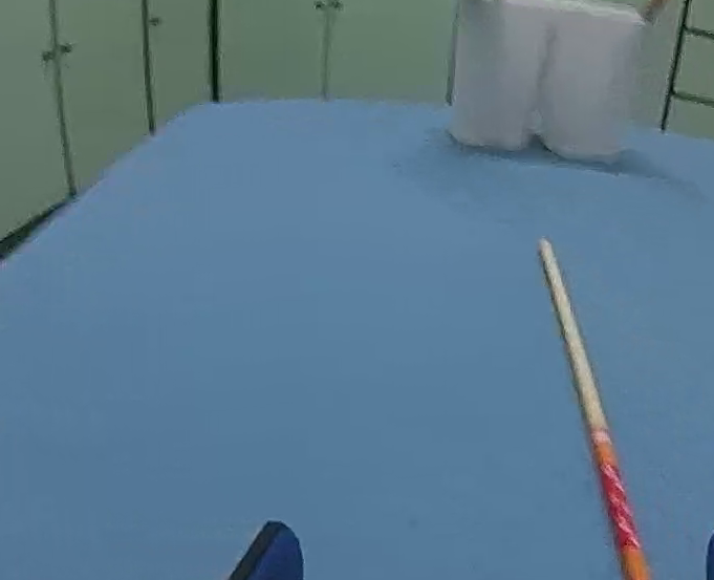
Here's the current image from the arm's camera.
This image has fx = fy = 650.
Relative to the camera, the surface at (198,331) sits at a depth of 28 cm.
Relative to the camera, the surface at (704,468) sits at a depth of 19 cm.
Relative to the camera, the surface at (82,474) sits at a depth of 20 cm.
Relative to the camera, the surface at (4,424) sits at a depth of 23 cm.
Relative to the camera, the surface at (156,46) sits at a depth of 204 cm.
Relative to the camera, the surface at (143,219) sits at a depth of 39 cm.
